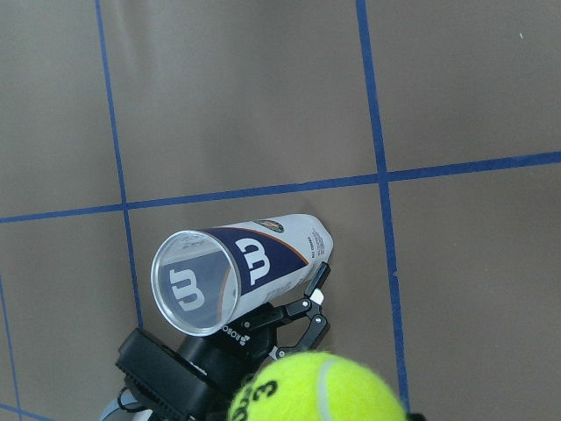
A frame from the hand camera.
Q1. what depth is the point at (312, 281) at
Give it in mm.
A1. around 391mm

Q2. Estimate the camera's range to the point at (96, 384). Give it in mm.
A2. around 703mm

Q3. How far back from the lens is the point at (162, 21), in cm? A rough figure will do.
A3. around 55cm

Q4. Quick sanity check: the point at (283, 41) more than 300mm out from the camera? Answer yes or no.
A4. yes

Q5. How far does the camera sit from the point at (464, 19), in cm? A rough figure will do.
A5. around 38cm

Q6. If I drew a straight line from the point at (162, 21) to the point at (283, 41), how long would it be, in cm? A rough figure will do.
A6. around 19cm

